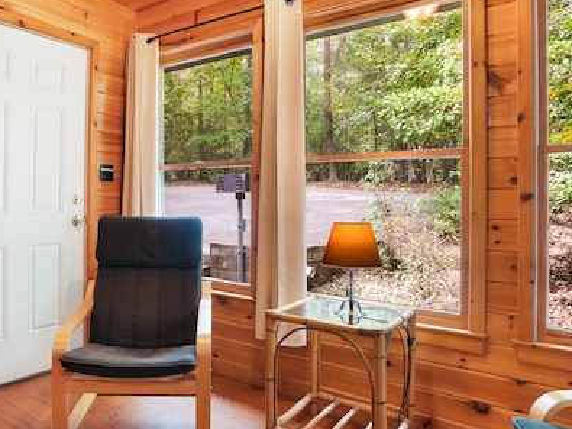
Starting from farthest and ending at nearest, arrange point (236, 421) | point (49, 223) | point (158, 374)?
point (49, 223), point (236, 421), point (158, 374)

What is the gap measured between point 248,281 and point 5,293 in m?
1.41

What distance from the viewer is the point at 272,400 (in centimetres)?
195

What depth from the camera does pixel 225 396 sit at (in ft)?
8.18

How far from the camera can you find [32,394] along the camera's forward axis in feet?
7.59

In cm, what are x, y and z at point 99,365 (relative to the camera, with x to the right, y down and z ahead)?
(-78, 63, 182)

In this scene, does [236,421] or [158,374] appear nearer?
[158,374]

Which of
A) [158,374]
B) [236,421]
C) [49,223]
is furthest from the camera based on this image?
[49,223]

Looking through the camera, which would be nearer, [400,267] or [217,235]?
[400,267]

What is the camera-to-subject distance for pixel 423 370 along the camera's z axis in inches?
86.6

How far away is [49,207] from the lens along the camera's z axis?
2607 mm

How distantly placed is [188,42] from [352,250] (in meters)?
1.85

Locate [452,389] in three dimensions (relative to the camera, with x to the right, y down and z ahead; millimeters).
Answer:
(719, 769, 2135)

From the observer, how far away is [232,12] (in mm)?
2726

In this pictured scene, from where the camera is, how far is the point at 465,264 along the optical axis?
2.16 metres

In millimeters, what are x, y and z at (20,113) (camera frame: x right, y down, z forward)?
(-1544, -587, 2449)

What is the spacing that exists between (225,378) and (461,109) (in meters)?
1.95

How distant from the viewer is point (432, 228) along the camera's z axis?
227 cm

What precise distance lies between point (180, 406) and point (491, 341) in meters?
1.51

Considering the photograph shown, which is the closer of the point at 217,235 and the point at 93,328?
the point at 93,328

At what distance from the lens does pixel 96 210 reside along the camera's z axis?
2.87m

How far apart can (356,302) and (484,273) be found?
548 mm

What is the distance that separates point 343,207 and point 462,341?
2.74 feet
